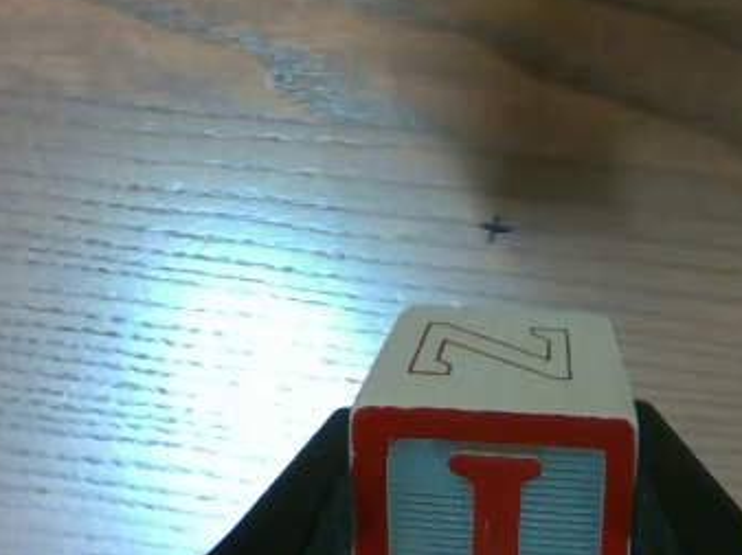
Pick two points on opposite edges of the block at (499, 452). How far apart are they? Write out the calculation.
Physical size ~ 2.9 cm
Edges: (352, 452), (635, 452)
Size in the image = 635 - 352 = 283 px
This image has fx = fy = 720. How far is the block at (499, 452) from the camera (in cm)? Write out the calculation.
Distance = focal length * physical size / size in the image = 720 * 2.9 / 283 = 7.4 cm
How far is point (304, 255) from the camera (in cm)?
14.6
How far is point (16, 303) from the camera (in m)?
0.146
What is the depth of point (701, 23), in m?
0.137
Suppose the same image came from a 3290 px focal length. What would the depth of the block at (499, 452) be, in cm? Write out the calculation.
Distance = focal length * physical size / size in the image = 3290 * 2.9 / 283 = 33.7 cm
